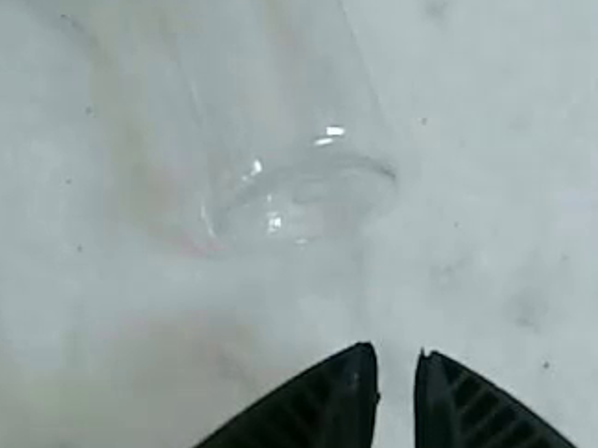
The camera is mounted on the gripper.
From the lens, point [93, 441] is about 16 centimeters away.
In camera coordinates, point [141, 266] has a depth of 18 centimeters.
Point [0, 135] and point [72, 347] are 5 centimeters apart.
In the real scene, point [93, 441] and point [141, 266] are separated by 4 centimeters, point to point.
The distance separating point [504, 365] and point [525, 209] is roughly 4 centimeters.
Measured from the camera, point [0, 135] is 19 centimeters away.
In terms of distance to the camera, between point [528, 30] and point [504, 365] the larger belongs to point [528, 30].
